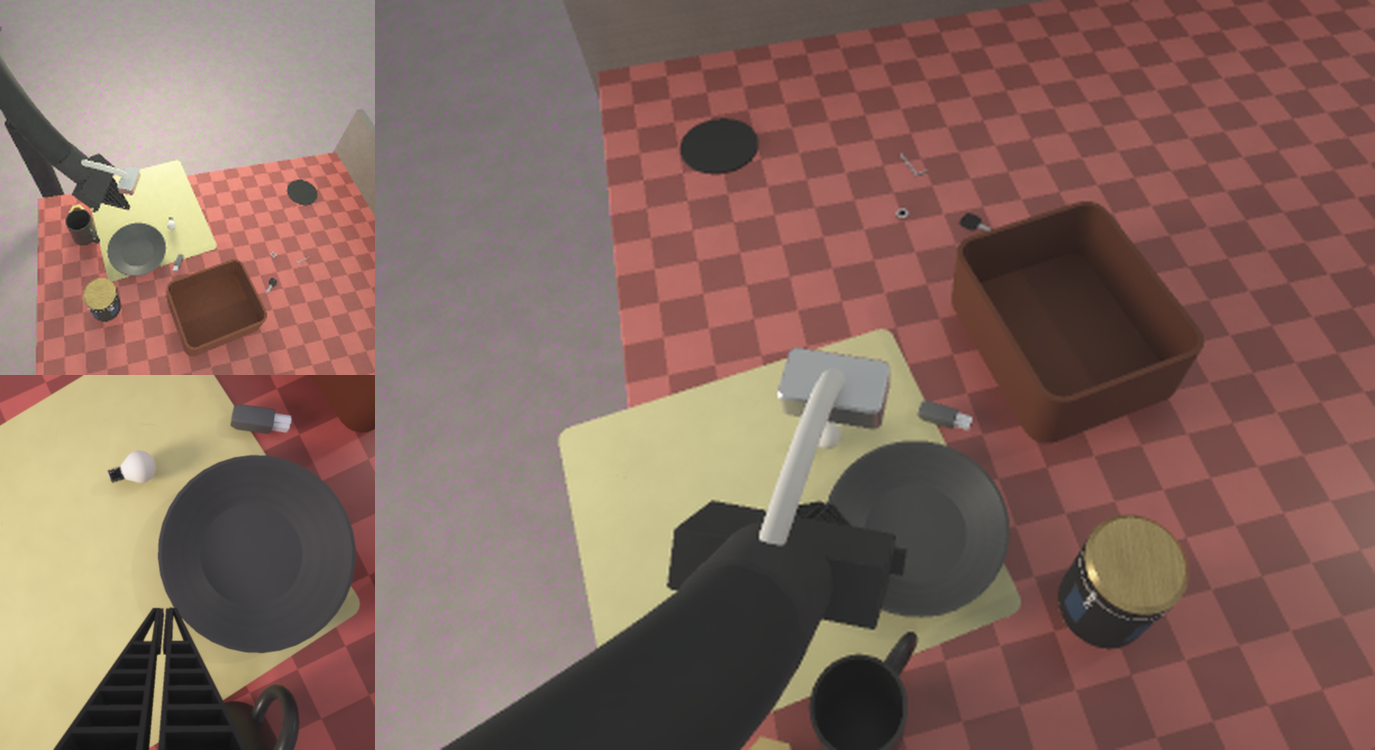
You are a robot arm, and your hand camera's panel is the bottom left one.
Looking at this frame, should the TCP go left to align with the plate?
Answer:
no
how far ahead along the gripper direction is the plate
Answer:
10.6cm
